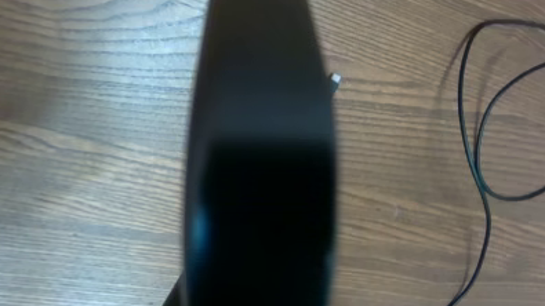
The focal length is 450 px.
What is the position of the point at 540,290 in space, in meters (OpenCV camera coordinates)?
(0.348, 0.178, 0.644)

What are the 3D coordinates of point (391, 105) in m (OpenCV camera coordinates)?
(0.117, -0.049, 0.466)

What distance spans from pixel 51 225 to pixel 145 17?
0.597ft

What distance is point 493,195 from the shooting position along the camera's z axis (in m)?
0.561

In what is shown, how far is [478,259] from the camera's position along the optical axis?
576 mm

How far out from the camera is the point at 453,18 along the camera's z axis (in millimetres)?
476

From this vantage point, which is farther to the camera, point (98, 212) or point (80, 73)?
point (98, 212)

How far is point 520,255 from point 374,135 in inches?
11.53

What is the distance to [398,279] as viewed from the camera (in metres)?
0.526

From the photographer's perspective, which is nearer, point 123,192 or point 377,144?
point 123,192

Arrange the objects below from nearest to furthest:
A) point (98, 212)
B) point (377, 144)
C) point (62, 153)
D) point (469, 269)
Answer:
point (62, 153)
point (98, 212)
point (377, 144)
point (469, 269)

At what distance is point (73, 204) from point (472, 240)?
45.2 centimetres

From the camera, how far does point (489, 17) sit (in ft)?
1.630

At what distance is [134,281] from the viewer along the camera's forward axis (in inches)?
15.25

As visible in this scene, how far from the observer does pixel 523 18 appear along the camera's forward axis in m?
0.520

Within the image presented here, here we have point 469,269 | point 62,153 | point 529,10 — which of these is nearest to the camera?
point 62,153

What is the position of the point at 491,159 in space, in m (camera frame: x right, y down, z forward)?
(0.249, 0.006, 0.548)

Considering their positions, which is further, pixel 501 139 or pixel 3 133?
pixel 501 139

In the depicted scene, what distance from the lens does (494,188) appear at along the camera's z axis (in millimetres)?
561

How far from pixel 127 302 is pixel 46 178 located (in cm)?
13.3

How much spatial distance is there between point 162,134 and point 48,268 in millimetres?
141

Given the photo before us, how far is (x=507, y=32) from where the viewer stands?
514mm

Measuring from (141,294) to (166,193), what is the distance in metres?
0.093
